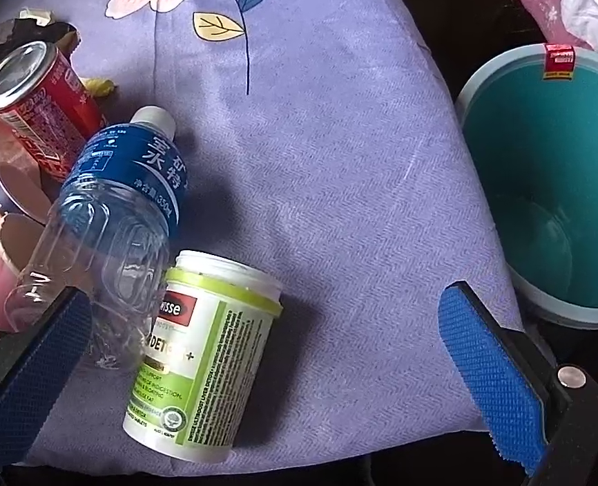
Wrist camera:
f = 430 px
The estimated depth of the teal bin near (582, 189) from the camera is 39.0cm.
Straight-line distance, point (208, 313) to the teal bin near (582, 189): 41.9cm.
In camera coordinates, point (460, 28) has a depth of 89.3cm.
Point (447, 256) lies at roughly 20.9cm from the camera.
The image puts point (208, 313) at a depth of 17.0cm.
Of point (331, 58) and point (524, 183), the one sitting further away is point (524, 183).
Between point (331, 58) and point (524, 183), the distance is 30.0cm.
